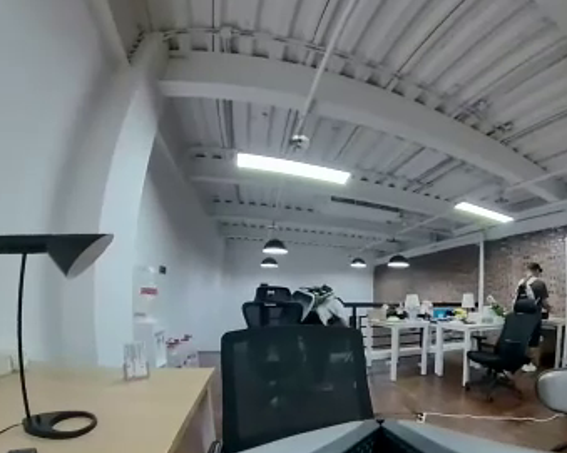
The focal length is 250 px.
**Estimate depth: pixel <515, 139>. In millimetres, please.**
Along the camera's viewing axis, pixel <515, 139> is 2186 millimetres out.

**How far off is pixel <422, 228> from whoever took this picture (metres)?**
In this image, the depth of pixel <422, 228> is roughly 5.004 metres.

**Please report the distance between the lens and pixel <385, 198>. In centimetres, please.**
Seen from the camera, pixel <385, 198> lies at a depth of 414.4 centimetres.

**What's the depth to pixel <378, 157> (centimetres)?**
The camera sees pixel <378, 157> at a depth of 341.4 centimetres.

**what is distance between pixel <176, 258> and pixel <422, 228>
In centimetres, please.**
Measured point to point, pixel <176, 258> and pixel <422, 228> are 469.3 centimetres apart.

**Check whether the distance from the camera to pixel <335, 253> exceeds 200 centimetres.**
yep

